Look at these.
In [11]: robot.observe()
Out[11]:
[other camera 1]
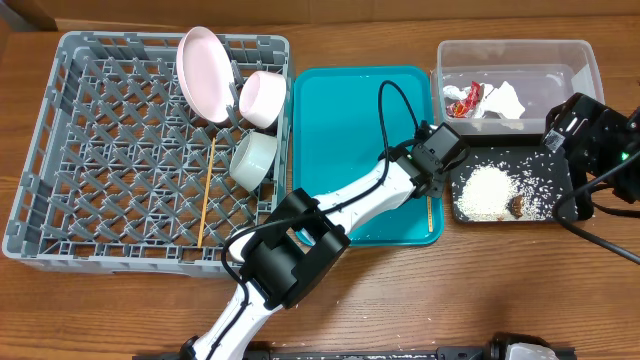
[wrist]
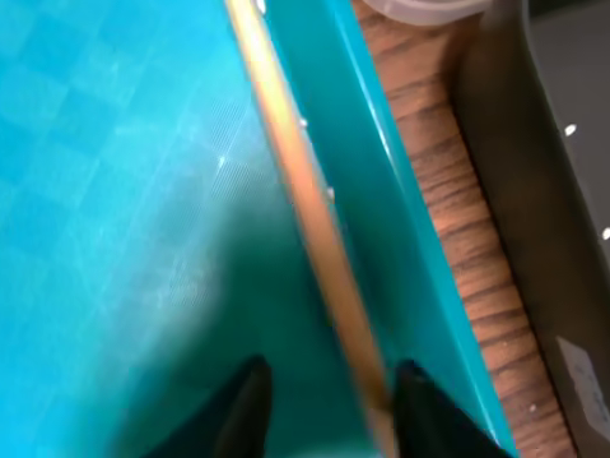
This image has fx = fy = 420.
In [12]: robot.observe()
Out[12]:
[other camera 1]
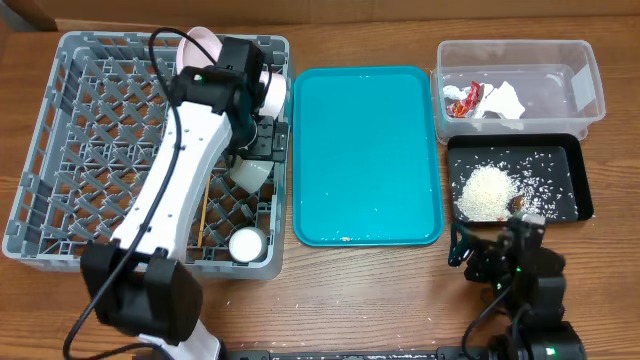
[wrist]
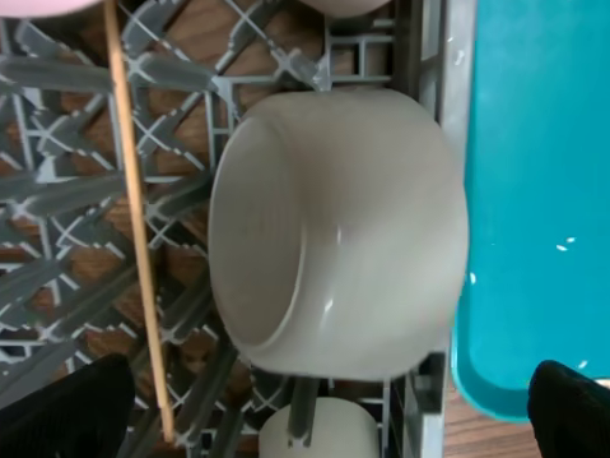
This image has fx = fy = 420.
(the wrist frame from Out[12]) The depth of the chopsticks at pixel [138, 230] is 23.1 cm.
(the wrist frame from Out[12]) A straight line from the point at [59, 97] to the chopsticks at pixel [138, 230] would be 8.7 cm long.
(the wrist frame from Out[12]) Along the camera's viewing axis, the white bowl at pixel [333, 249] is 11.6 cm out.
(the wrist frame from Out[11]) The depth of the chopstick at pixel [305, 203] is 9.9 cm.
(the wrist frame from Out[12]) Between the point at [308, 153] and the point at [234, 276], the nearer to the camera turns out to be the point at [308, 153].
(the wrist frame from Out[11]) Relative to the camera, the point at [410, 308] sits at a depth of 9.6 cm.
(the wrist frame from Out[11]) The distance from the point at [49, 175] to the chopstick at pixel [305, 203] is 5.8 cm.
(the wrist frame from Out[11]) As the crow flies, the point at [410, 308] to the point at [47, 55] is 10.1 cm.
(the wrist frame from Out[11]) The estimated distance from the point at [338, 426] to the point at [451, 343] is 3.5 cm.
